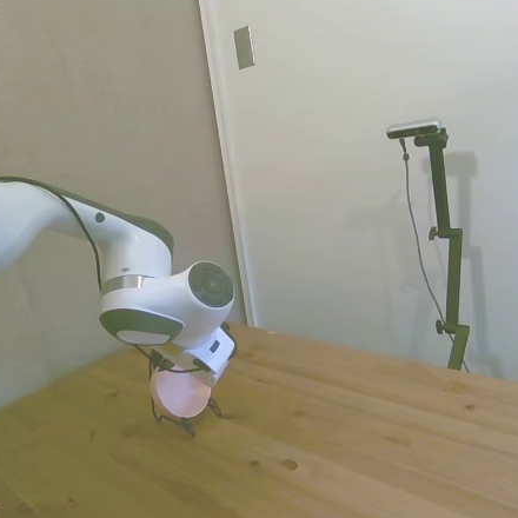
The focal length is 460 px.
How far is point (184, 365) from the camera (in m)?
0.79
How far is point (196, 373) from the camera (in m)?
0.79
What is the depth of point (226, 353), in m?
0.75
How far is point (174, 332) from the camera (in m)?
0.63
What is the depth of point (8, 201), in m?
0.48
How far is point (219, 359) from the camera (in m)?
0.73
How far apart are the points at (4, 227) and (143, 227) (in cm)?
21.1
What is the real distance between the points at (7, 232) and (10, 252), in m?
0.02
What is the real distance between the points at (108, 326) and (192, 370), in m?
0.22
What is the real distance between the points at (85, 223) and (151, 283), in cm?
11.4
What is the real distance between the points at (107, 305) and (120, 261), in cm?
6.3
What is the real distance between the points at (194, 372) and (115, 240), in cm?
27.4
